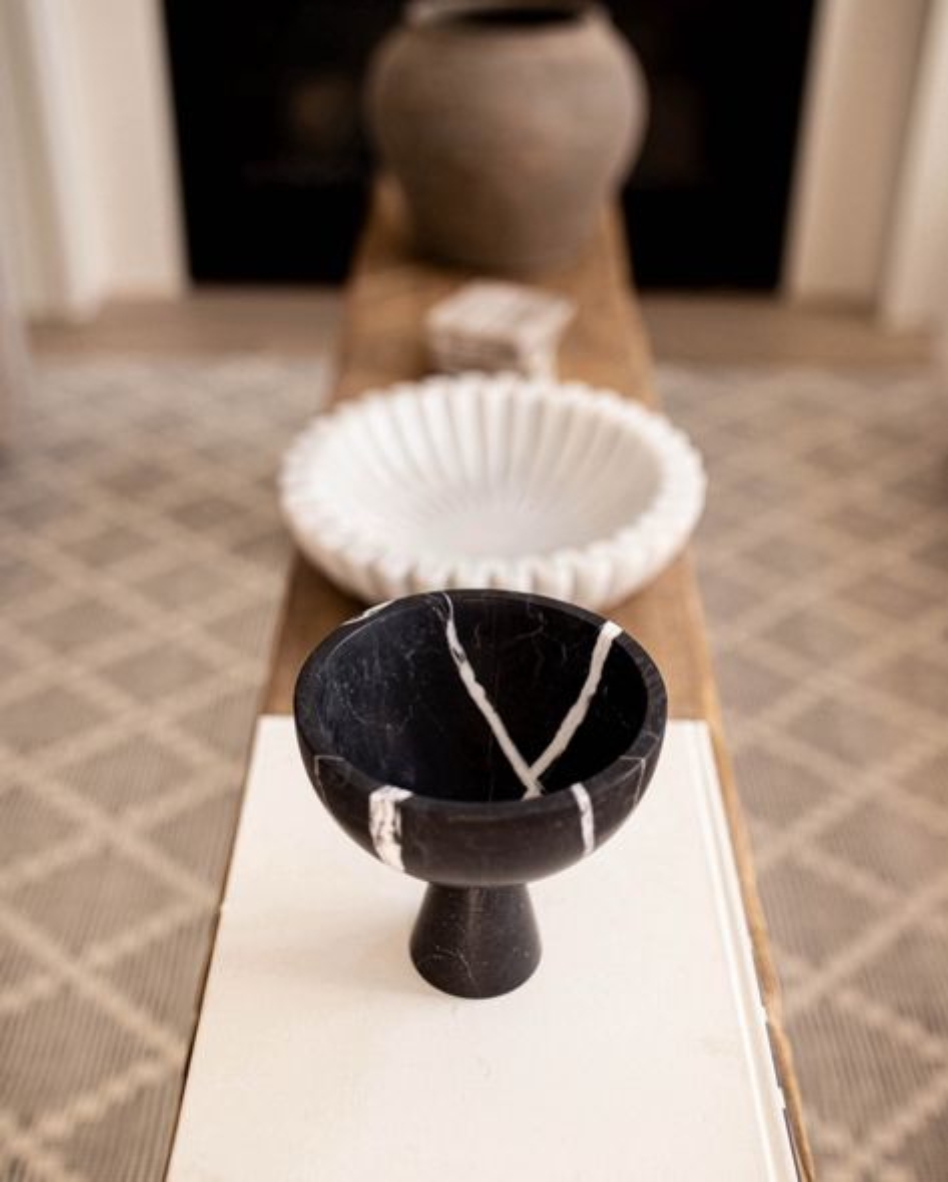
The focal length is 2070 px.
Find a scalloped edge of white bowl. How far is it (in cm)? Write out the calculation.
Pixel: (524, 571)
Opposite edges: (283, 507), (700, 507)
Apparent size = 700 - 283 = 417 px
Physical size ≈ 24.1 cm
Depth = focal length · physical size / apparent size = 2070 · 24.1 / 417 = 119.6 cm
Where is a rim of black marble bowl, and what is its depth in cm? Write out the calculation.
Pixel: (490, 808)
Opposite edges: (293, 700), (662, 728)
Apparent size = √((662 - 293)² + (728 - 700)²) = 370 px
Physical size ≈ 15.7 cm
Depth = focal length · physical size / apparent size = 2070 · 15.7 / 370 = 87.8 cm
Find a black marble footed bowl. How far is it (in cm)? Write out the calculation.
Pixel: (480, 756)
Opposite edges: (471, 996), (484, 592)
Apparent size = √((484 - 471)² + (996 - 592)²) = 404 px
Physical size ≈ 18.7 cm
Depth = focal length · physical size / apparent size = 2070 · 18.7 / 404 = 95.8 cm
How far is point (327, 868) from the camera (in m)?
1.02
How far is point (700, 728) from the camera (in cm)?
112.1
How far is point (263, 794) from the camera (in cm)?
106.5
